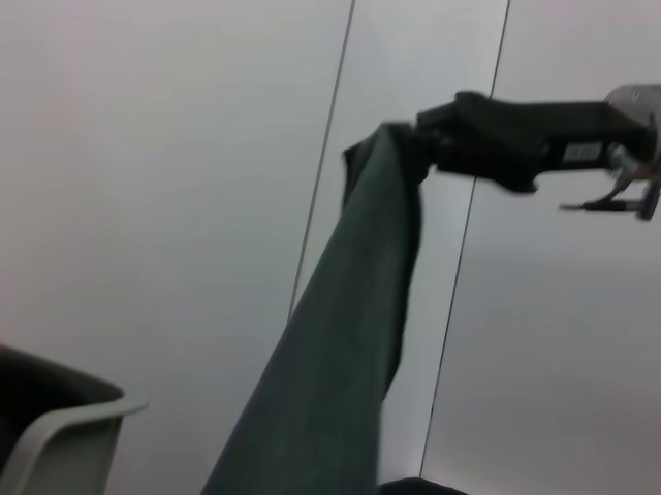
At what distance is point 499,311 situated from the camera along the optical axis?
920 mm

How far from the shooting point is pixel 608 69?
0.884 metres

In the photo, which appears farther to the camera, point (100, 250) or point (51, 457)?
point (100, 250)

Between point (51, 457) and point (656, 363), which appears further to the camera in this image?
point (656, 363)

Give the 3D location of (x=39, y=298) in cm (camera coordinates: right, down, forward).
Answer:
(-20.7, 3.5, 46.3)

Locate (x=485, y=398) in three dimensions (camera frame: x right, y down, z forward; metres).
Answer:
(0.235, 0.215, 0.916)

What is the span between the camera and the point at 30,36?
440 mm

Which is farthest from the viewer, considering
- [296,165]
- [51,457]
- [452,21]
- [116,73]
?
[452,21]

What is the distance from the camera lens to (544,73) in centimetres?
92.1

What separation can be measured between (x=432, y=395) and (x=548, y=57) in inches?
20.71

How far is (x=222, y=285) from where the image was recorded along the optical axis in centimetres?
58.7

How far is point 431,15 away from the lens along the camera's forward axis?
0.783 meters

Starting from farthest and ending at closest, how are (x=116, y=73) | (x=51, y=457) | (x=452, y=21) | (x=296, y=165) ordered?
(x=452, y=21), (x=296, y=165), (x=116, y=73), (x=51, y=457)

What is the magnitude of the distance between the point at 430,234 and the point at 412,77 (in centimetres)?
21.8

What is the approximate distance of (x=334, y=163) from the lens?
2.240ft

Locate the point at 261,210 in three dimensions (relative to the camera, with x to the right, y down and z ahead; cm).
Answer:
(-6.0, -3.9, 61.3)

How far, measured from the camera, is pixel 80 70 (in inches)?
18.41

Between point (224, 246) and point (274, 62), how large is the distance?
0.184 meters

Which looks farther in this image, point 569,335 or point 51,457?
point 569,335

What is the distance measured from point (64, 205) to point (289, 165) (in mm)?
233

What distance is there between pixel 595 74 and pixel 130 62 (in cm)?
67.0

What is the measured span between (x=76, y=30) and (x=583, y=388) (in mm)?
748

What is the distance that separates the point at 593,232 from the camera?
2.865 feet
